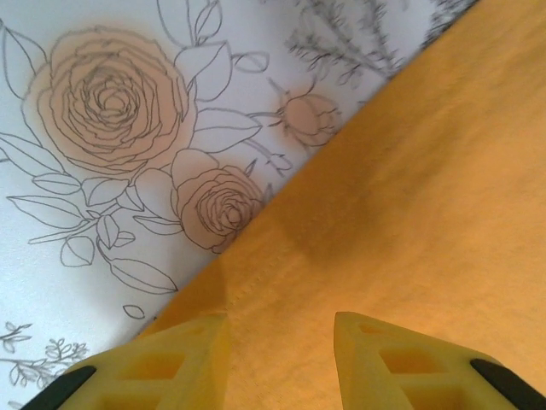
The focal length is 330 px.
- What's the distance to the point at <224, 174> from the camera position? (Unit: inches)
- approx. 4in
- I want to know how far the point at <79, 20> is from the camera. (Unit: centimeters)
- approx. 8cm
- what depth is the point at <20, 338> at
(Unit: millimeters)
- approx. 92mm
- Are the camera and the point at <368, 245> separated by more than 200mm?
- nope
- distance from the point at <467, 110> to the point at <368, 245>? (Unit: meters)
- approx. 0.06m
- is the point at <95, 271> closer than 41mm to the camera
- nope
